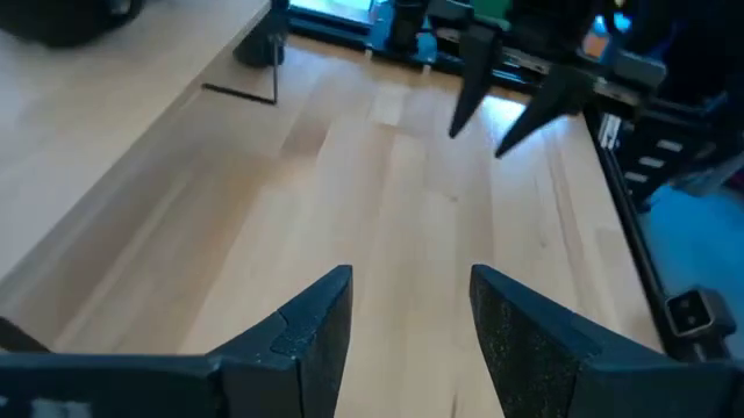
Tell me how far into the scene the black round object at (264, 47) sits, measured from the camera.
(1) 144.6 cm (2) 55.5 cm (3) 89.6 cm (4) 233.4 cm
2
